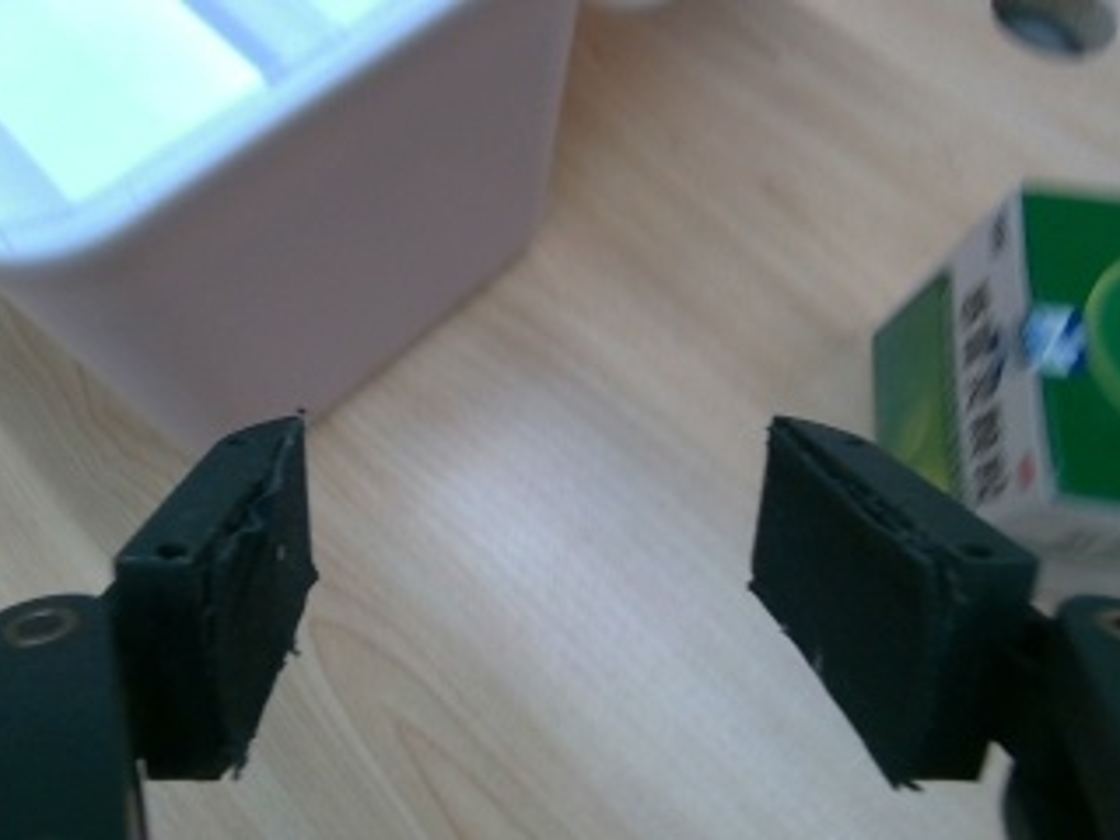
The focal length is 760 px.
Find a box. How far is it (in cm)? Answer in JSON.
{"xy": [1048, 351], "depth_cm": 17.6}
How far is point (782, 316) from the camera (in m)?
0.265
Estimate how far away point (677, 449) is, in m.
0.247
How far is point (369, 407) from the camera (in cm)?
25.4
